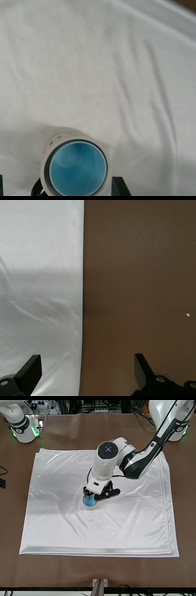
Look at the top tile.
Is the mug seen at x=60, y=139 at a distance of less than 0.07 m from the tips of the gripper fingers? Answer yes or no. No
